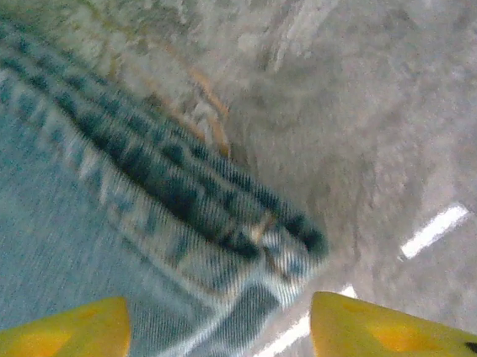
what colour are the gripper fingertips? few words yellow with some orange
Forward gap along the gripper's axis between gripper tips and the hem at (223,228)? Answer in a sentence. Depth-wise, along the approach, the hem at (223,228) lies in front of the fingers by 0.016 metres.
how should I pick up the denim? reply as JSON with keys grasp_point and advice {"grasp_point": "thick stitched corner", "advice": "pinch the layers together firmly, then lift slowly so the cloth doesn't slip"}
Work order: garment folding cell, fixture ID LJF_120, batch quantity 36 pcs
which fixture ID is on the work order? LJF_120
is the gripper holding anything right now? nothing clearly gripped, jaws open
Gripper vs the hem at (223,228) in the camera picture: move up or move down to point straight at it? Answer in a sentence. In the wrist camera frame, the gripper points at the hem at (223,228) by going up.
